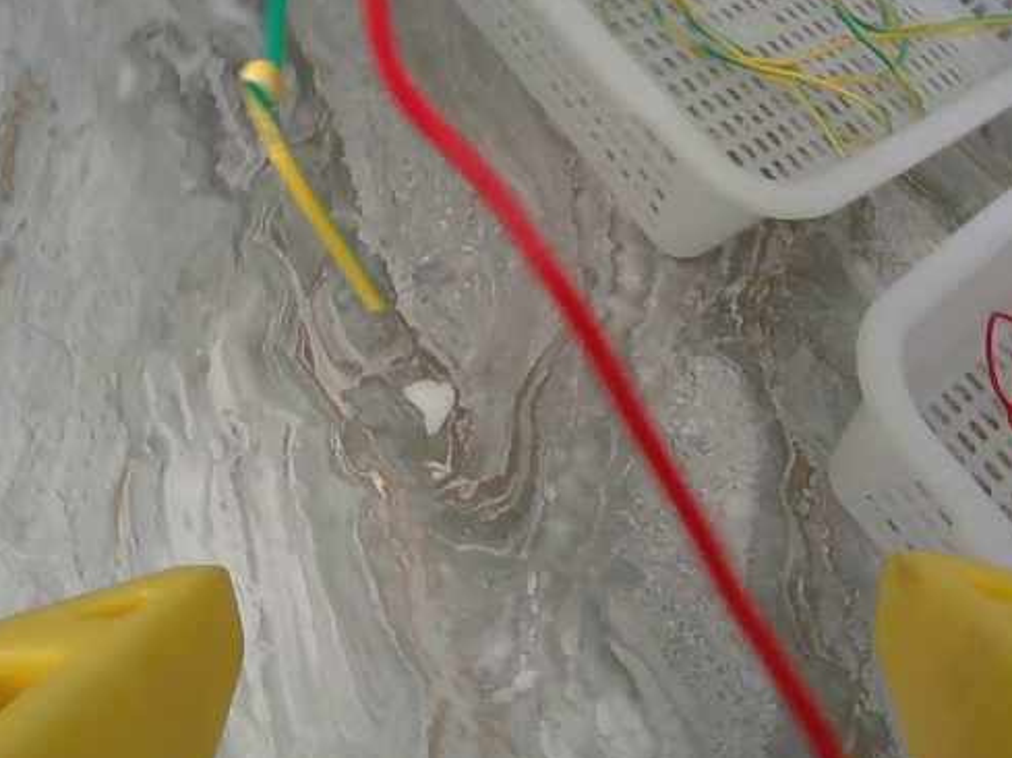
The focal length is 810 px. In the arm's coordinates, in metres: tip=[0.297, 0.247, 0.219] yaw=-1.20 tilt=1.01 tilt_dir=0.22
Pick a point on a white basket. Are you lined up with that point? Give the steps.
White basket: pixel (932, 471)
Where the gripper would land if lowered vertically: (417, 720)
Error right in the picture ≈ 0.129 m
Error up in the picture ≈ 0.054 m
Picture right, in the arm's axes = (cos(yaw), sin(yaw)) = (cos(-1.20), sin(-1.20)) = (0.362, -0.932)
Picture up, in the arm's axes = (-sin(yaw), cos(yaw)) = (0.932, 0.362)
Move = error right × picture right + error up × picture up = 0.129 × (0.362, -0.932) + 0.054 × (0.932, 0.362) = (0.097, -0.101) m
Goal = tip + move = (0.297, 0.247) + (0.097, -0.101) = (0.394, 0.146) m
Length of the move = √(0.097² + (-0.101)²) = 0.140 m
Lined up (within 0.02 m)? 0.140 ≥ 0.02, so no
